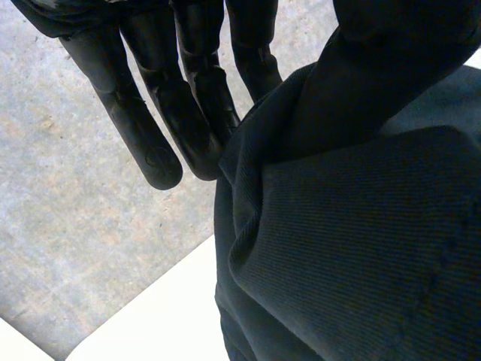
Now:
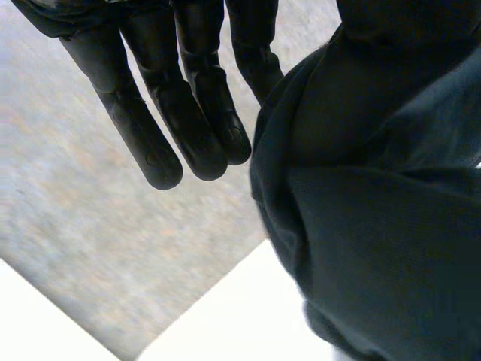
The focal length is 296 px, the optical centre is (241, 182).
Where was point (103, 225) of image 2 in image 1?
[34, 203]
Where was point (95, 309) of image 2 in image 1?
[20, 298]
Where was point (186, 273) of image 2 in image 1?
[130, 260]
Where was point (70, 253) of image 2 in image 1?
out of view
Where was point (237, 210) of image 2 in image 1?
[190, 195]
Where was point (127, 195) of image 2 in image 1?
[64, 170]
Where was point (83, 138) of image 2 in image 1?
[11, 101]
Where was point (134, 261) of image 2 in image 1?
[70, 245]
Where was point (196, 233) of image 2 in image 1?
[143, 217]
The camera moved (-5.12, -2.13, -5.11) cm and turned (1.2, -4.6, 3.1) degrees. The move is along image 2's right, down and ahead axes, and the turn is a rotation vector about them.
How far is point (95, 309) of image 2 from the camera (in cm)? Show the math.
Match in image 1: (20, 298)
Lens distortion: small
Without the rotation = (20, 298) rotated by (-1.2, 4.6, -3.1) degrees = (60, 309)
Disparity in x = 60 - 95 = -35 px
Pixels from centre = 60 - 241 = -181 px
Depth = (focal length * move right - pixels from centre * move ahead) / disparity = (296 * (-5.12) - (-181) * (-5.11)) / (-35) = (-1515.52 - 924.91) / (-35) = -2440.43 / (-35) = 69.7 cm
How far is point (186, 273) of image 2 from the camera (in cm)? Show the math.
Match in image 1: (130, 260)
Lens distortion: small
Without the rotation = (130, 260) rotated by (-1.2, 4.6, -3.1) degrees = (160, 270)
Disparity in x = 160 - 186 = -26 px
Pixels from centre = 160 - 241 = -81 px
Depth = (focal length * move right - pixels from centre * move ahead) / disparity = (296 * (-5.12) - (-81) * (-5.11)) / (-26) = (-1515.52 - 413.91) / (-26) = -1929.43 / (-26) = 74.2 cm
